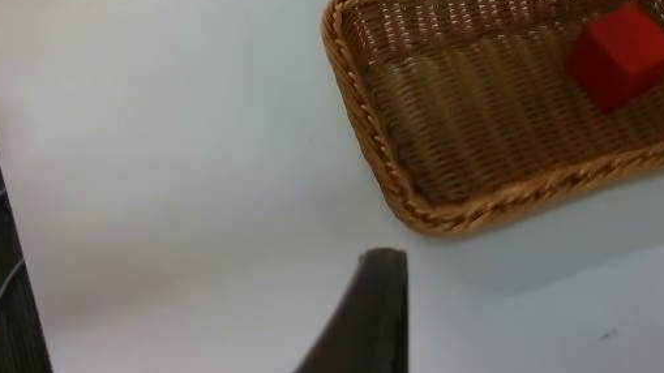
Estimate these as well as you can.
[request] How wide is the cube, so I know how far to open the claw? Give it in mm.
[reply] 69 mm
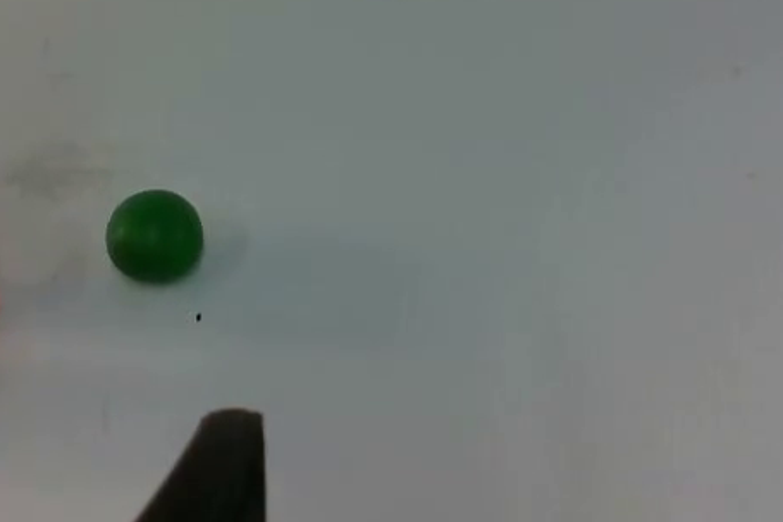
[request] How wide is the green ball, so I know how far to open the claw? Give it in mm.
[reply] 44 mm
